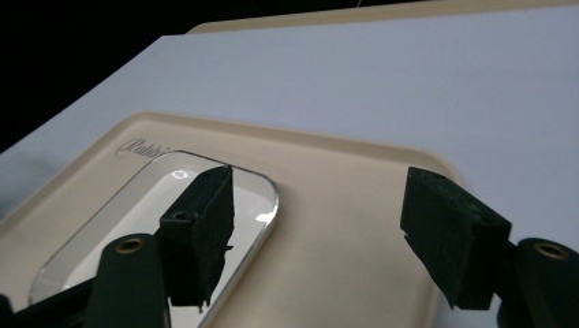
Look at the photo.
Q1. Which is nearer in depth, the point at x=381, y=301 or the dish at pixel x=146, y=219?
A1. The point at x=381, y=301 sits closer.

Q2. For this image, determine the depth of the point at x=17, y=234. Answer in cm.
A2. Its depth is about 29.7cm.

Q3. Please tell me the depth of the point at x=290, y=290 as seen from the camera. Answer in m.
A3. Its depth is about 0.173m.

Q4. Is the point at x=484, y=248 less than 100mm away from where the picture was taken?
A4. yep

